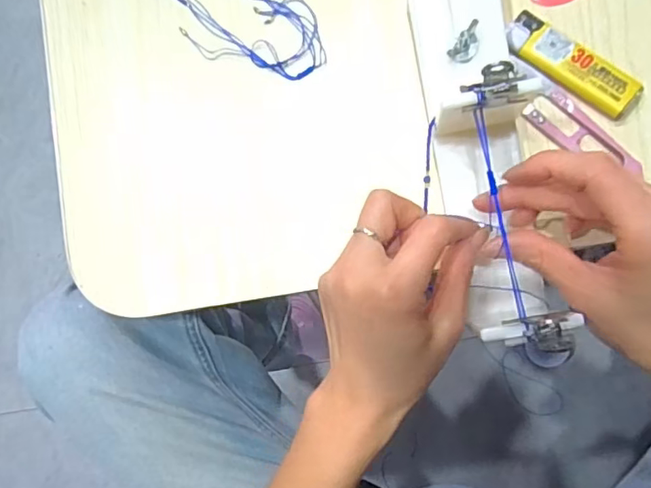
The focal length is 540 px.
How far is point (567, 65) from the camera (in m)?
0.307
